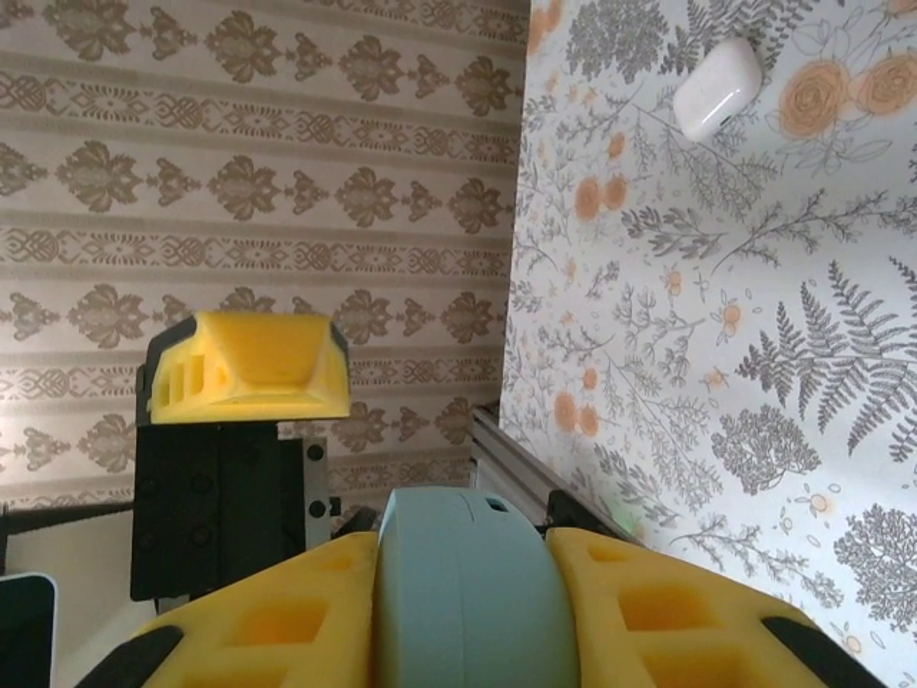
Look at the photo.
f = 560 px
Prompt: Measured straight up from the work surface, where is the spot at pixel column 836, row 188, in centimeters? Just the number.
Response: 0.0

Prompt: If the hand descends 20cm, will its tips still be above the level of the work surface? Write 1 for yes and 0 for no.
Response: 1

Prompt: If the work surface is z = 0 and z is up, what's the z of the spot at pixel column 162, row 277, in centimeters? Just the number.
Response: 37.2

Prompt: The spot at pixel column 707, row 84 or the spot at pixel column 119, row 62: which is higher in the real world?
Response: spot at pixel column 119, row 62

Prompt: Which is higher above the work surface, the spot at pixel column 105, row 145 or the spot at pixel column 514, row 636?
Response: spot at pixel column 105, row 145

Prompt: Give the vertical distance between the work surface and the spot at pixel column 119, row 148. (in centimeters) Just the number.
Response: 40.6

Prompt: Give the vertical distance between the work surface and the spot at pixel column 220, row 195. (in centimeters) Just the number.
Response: 31.4

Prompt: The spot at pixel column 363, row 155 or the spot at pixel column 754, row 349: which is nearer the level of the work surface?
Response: spot at pixel column 754, row 349

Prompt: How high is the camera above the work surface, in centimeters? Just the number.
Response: 29.6

